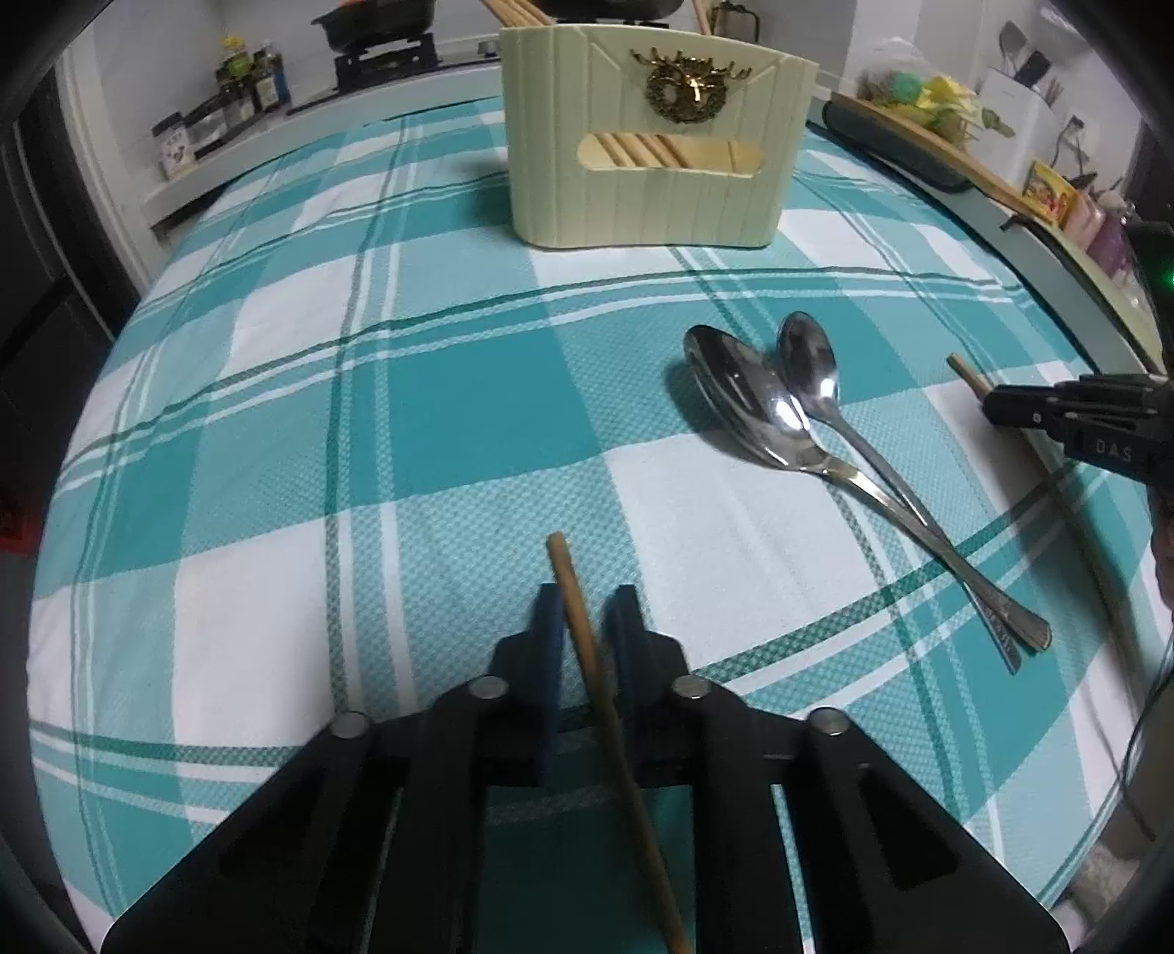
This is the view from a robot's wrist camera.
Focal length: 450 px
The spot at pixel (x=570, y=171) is 1.8 in above the tabletop.
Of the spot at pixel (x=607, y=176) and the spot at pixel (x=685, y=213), the spot at pixel (x=607, y=176) is higher.
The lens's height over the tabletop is 4.9 in.
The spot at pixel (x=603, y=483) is 0.0 in above the tabletop.
